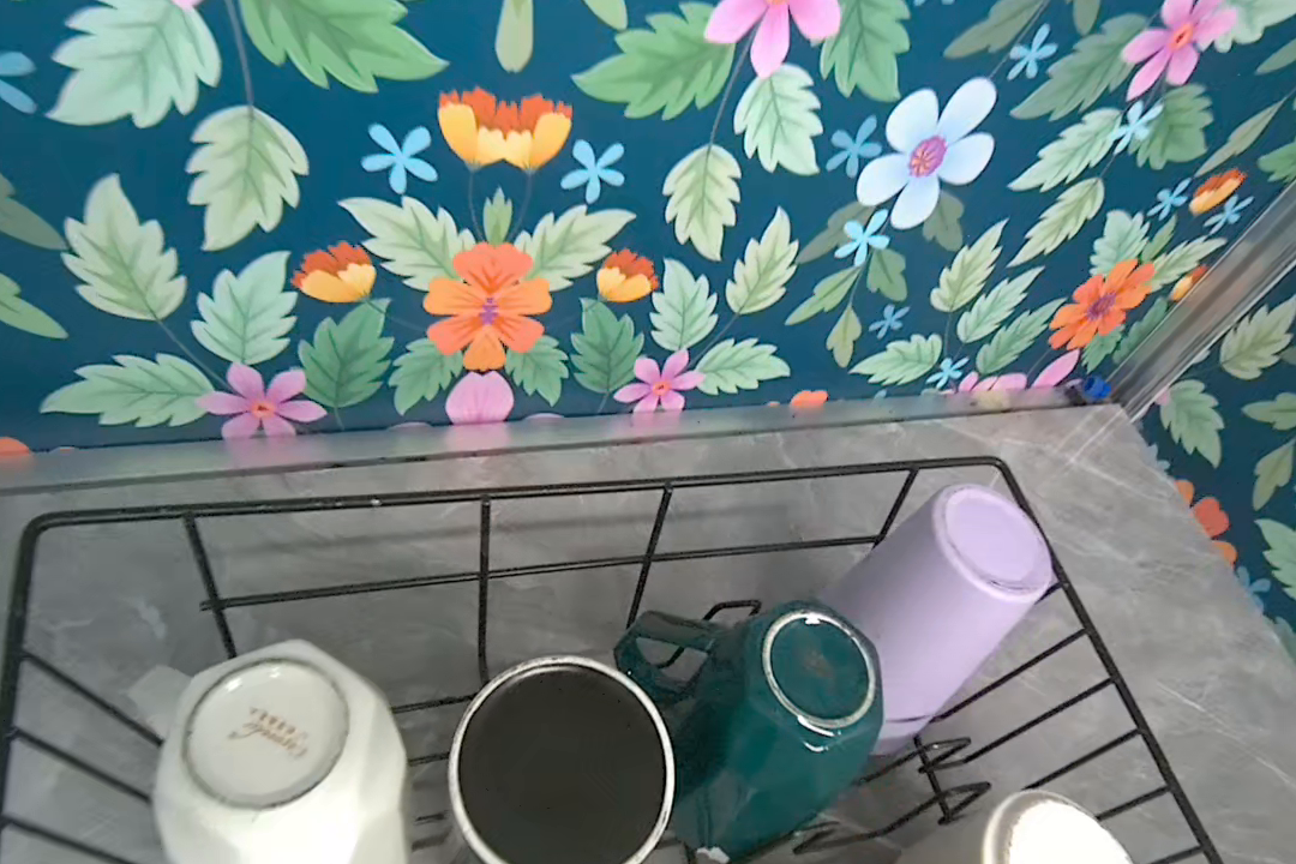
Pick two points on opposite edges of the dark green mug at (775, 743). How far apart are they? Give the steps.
Physical size: about 8.4 cm
Endpoints: (733, 622), (804, 827)
Apparent size = sqrt((804 - 733)^2 + (827 - 622)^2) = 217 px
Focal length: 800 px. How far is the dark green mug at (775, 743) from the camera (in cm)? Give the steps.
Distance from the camera = focal length * physical size / apparent size = 800 * 8.4 / 217 = 31.0 cm
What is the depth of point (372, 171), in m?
0.378
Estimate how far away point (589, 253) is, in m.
0.455
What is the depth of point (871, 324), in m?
0.583
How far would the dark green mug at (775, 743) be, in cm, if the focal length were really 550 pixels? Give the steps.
Distance from the camera = focal length * physical size / apparent size = 550 * 8.4 / 217 = 21.3 cm
